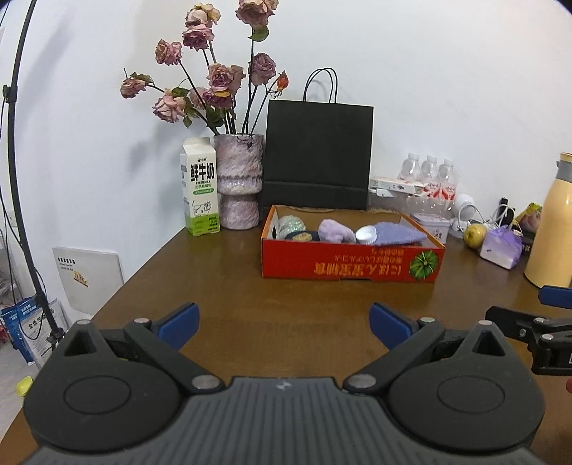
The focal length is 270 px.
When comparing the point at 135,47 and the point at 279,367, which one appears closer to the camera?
the point at 279,367

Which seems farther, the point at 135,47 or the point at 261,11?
the point at 135,47

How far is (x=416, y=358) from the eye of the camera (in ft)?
0.225

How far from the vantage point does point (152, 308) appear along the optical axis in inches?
13.70

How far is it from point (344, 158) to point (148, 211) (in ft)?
2.028

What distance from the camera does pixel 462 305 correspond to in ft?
1.194

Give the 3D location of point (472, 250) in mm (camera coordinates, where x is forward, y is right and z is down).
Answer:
(583, 502, 33)

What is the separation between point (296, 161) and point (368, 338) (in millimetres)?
435

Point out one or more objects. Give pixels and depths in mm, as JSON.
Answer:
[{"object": "bare worktop", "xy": [222, 279], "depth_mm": 439}, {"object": "glittery ball", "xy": [291, 224], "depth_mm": 581}]

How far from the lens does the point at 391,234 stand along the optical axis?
1.459 feet

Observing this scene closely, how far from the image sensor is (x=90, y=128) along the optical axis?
685mm

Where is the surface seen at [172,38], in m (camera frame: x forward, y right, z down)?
(0.582, -0.338, -0.605)

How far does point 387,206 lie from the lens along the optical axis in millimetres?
641

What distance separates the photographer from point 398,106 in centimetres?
63.7

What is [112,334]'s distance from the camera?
82 millimetres

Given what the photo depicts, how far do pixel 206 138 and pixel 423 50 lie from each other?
675 millimetres

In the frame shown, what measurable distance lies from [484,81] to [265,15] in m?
0.728

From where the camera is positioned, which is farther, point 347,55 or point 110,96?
point 110,96
